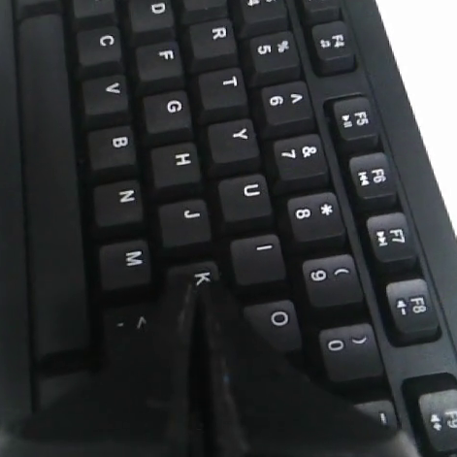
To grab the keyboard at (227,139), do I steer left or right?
right

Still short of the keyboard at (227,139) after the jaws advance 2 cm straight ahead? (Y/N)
Y

